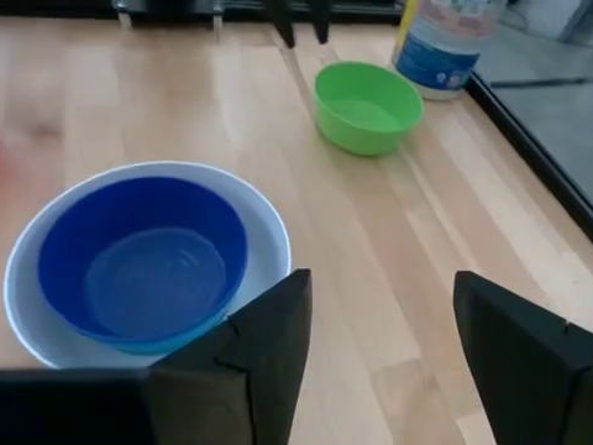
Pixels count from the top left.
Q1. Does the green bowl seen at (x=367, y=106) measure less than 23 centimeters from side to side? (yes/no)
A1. yes

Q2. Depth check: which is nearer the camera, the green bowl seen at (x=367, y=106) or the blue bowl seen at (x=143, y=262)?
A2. the blue bowl

